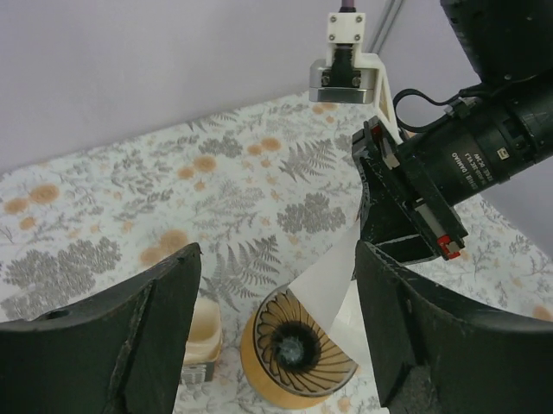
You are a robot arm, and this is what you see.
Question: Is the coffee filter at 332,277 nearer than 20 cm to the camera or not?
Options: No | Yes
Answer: No

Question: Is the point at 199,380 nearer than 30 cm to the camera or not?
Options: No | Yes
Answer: No

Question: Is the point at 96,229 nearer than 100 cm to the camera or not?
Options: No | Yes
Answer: Yes

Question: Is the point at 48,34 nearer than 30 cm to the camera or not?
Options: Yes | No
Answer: No

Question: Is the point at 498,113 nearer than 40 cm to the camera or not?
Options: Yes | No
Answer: Yes

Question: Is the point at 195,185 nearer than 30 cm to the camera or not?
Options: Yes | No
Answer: No

